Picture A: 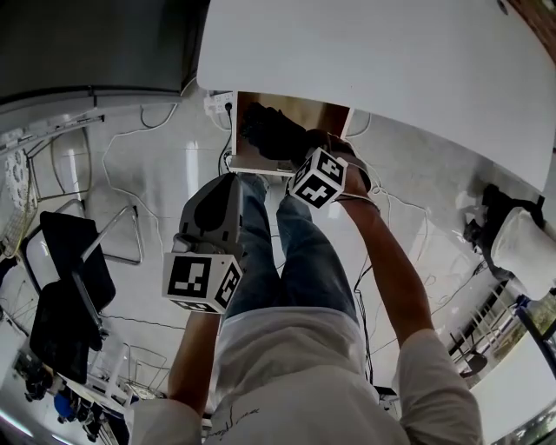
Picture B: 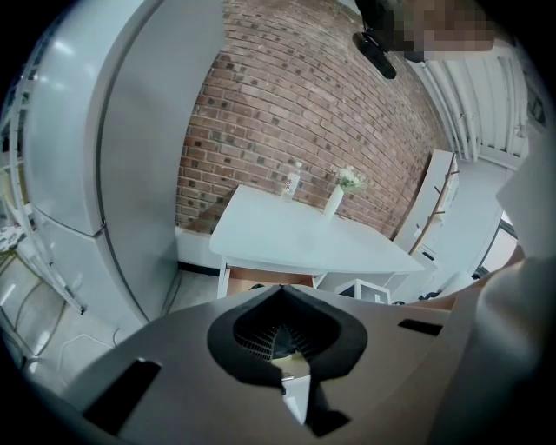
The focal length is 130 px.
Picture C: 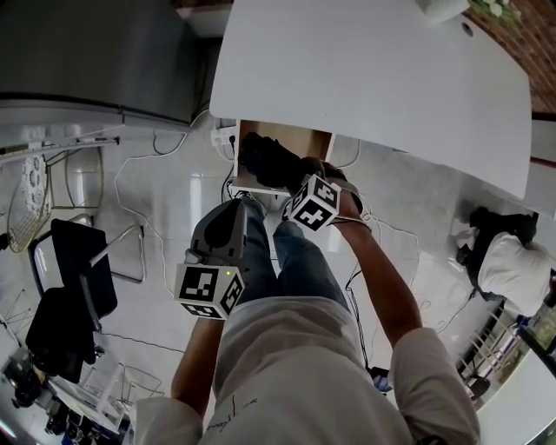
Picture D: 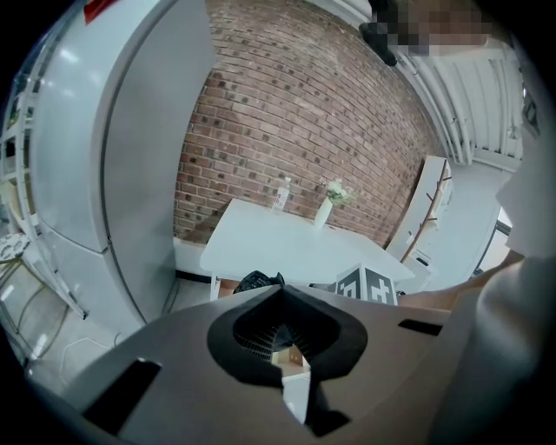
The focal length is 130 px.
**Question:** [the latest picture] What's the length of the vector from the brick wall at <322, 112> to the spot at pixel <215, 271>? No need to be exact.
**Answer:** 100 cm

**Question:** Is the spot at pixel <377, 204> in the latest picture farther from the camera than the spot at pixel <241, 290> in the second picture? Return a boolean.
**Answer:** true

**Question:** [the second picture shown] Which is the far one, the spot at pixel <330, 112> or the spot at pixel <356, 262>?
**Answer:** the spot at pixel <330, 112>

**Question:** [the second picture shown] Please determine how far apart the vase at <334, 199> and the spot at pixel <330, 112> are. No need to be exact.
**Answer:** 54 cm

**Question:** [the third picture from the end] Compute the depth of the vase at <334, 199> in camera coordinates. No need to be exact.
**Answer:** 74 cm

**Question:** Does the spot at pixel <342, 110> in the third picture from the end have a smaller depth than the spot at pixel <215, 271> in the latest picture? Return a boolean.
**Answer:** false

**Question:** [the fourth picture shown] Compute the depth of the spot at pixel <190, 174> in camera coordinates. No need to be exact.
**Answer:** 66 cm

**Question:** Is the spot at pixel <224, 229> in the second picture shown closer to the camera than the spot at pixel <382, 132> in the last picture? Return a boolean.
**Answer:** true

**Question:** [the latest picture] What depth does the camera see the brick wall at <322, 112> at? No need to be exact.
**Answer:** 68 cm

